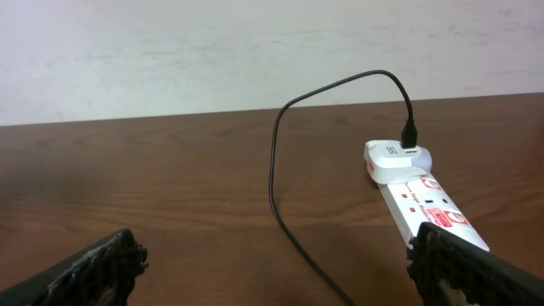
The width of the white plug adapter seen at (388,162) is 0.051 metres.
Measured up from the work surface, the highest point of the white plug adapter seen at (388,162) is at 0.057 metres.
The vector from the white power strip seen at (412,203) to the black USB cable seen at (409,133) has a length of 0.083 metres.
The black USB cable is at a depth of 0.325 metres.
